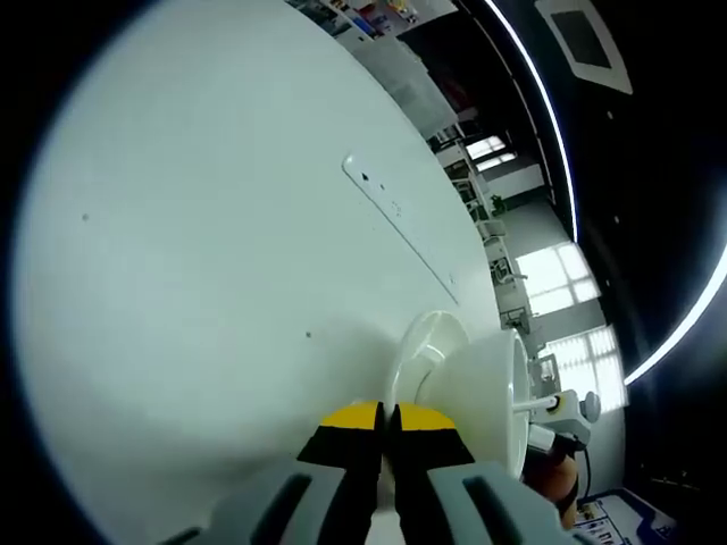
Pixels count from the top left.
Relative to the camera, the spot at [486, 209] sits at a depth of 3.502 metres.
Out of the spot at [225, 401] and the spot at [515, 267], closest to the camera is the spot at [225, 401].
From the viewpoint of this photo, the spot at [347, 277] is 0.182 metres away.
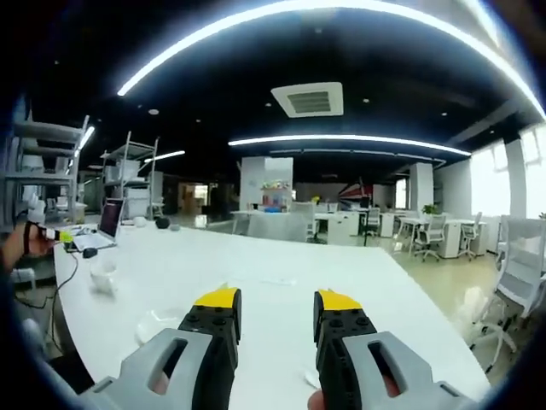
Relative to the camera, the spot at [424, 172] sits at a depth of 4.221 metres.
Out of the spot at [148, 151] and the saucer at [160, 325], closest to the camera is the saucer at [160, 325].
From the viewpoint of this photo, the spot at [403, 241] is 3.777 metres away.
